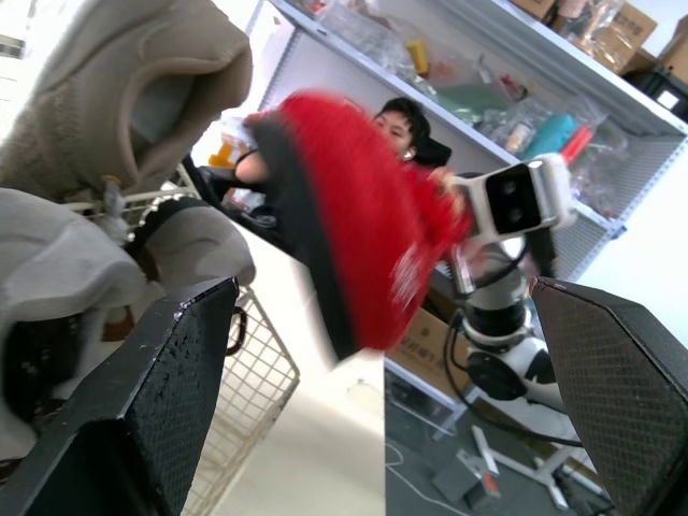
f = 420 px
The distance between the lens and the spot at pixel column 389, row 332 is 5.6 inches.
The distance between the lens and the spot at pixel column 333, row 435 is 17.0 inches.
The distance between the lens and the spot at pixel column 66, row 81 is 6.8 inches.
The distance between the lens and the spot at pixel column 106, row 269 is 5.1 inches.
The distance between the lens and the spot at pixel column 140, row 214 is 9.2 inches.
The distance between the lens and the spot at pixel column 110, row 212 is 7.7 inches.
